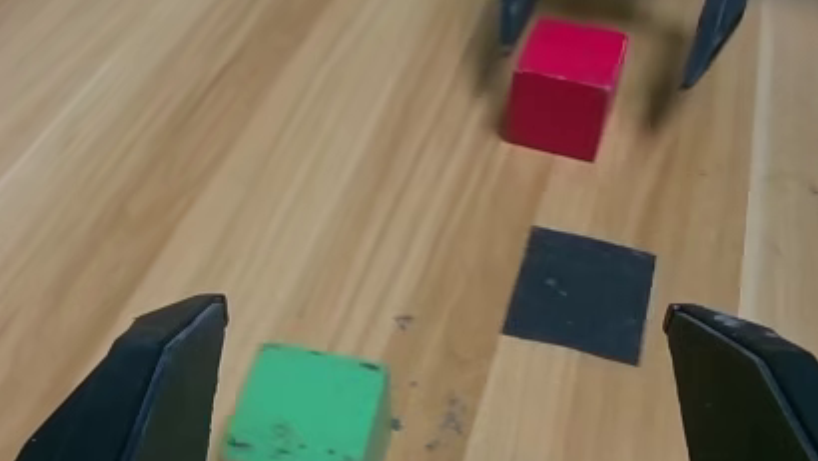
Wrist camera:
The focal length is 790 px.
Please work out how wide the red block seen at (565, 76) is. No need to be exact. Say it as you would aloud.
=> Four centimetres.
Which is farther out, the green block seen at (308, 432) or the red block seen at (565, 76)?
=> The red block.
